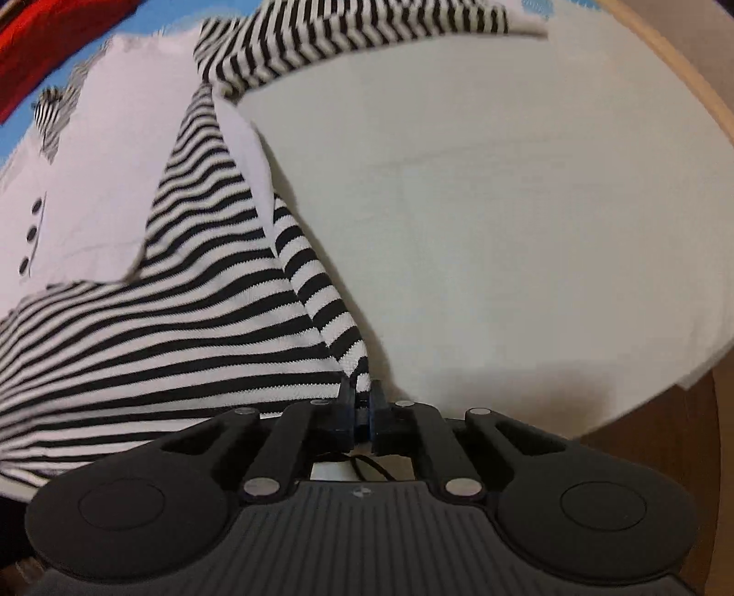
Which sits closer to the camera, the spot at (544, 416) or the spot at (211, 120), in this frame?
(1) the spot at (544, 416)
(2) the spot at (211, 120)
(1)
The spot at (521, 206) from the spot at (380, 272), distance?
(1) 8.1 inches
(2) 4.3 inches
(2)
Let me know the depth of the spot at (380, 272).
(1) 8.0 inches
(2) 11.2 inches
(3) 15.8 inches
(1)
